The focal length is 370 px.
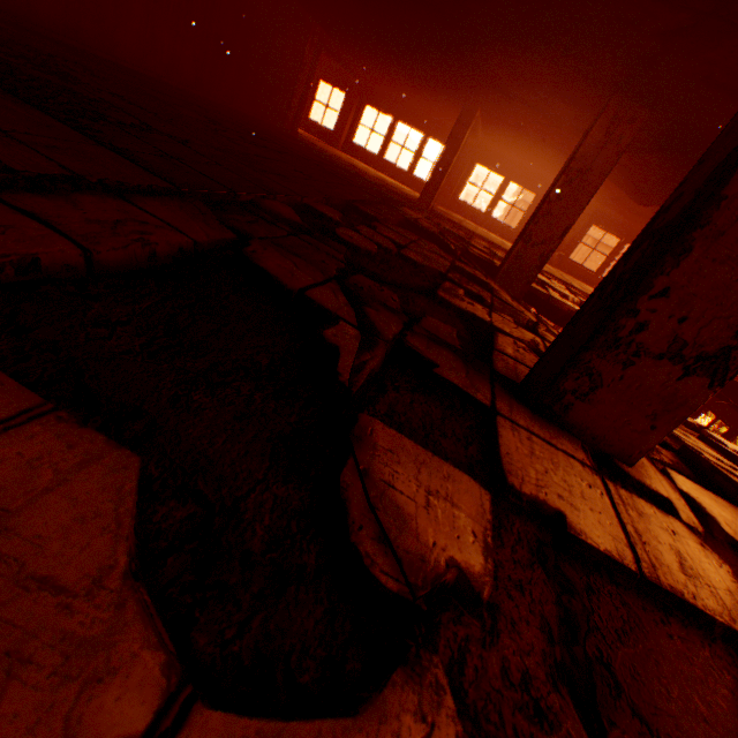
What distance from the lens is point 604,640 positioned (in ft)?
3.36

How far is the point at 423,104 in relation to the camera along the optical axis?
13.1 metres

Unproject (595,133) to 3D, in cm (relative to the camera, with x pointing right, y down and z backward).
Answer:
(325, -338, -529)

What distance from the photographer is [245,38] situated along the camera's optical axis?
26.6 ft

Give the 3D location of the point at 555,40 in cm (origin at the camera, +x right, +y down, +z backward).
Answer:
(232, -409, -460)

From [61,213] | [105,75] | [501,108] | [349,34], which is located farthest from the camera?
[349,34]

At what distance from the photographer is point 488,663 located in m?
0.82

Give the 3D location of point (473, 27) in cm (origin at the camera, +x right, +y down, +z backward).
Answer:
(155, -509, -549)

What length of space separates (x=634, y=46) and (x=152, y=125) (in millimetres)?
4995

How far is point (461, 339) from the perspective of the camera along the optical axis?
276 cm

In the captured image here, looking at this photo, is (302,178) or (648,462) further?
(302,178)

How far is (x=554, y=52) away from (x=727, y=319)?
525 cm

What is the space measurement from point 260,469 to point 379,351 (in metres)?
0.82

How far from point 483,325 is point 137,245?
2.59m

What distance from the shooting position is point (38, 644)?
0.49 meters

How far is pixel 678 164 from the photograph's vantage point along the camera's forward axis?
18.3 ft

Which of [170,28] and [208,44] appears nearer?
[170,28]

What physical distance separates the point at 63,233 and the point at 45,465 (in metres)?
1.10

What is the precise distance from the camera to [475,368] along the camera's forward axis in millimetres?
2074

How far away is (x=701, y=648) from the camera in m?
1.15

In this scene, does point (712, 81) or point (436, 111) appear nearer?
point (712, 81)

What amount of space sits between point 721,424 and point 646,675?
17.3m

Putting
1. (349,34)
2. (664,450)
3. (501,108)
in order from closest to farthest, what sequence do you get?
(664,450) → (501,108) → (349,34)
